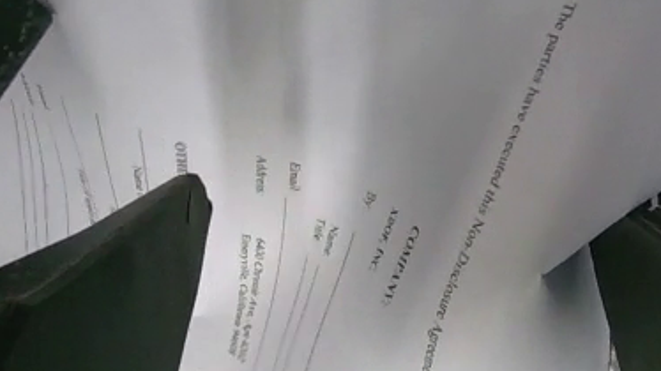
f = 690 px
What lateral offset do the fingertips have to make up to be aligned with the sheet at <433, 16>?
right 9 millimeters

How much does the wrist need to advance for the fingertips to be even with the sheet at <433, 16>?
28 millimeters

